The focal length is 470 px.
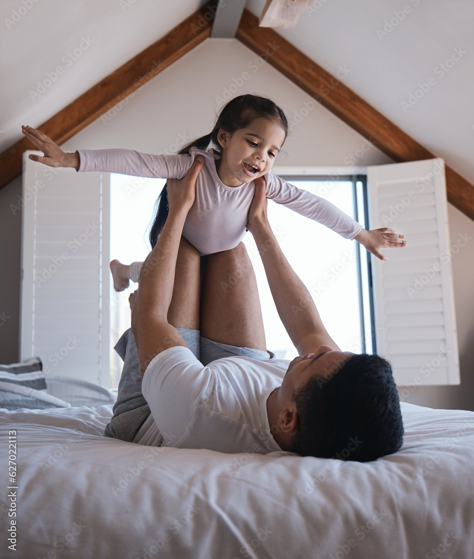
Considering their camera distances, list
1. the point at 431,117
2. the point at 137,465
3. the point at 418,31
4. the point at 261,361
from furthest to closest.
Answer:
the point at 431,117 → the point at 418,31 → the point at 261,361 → the point at 137,465

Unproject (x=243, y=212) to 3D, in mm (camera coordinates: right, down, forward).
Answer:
(23, -227, 1585)

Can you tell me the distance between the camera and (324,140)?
3.58 metres

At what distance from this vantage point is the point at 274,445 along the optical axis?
865 millimetres

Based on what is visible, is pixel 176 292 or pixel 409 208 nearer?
pixel 176 292

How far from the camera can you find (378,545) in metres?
0.60

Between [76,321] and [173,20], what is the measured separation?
2102mm

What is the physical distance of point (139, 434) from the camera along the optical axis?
1053 millimetres

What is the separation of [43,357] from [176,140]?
5.79 ft

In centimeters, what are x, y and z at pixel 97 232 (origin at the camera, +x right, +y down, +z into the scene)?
(-93, -31, 314)

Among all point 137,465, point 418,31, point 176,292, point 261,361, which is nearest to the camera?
point 137,465

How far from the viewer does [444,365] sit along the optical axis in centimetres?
311

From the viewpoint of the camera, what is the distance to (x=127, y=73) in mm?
3213

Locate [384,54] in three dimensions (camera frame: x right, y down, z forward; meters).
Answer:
(0.91, -1.39, 2.90)

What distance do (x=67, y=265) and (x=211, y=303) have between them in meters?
1.95

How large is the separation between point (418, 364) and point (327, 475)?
2.75m

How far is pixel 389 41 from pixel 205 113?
135 centimetres

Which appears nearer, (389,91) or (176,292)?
(176,292)

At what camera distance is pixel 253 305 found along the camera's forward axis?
1438 mm

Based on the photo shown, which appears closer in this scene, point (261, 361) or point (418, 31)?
point (261, 361)

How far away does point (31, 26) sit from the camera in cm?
207

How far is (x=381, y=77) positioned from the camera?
3086mm

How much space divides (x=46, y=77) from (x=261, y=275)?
1943mm
